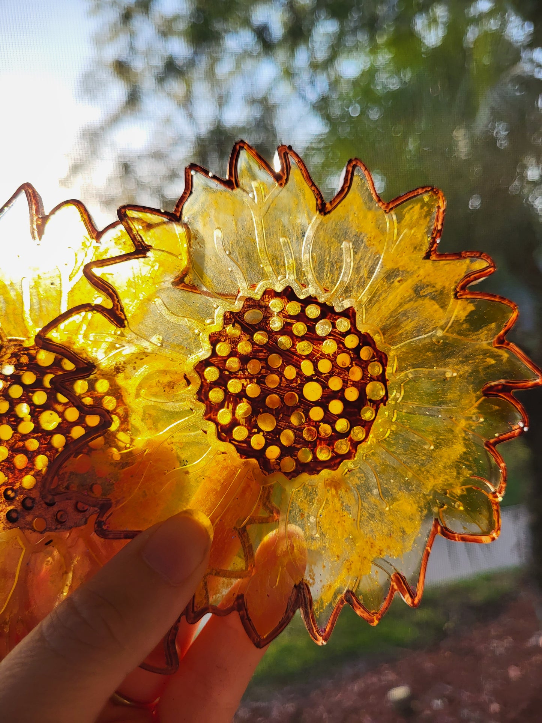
The width across the sunflower center disc located at <293, 384> works out to 3.7 cm.
The camera sees the sunflower center disc located at <293, 384> at a depth of 11.4 cm.
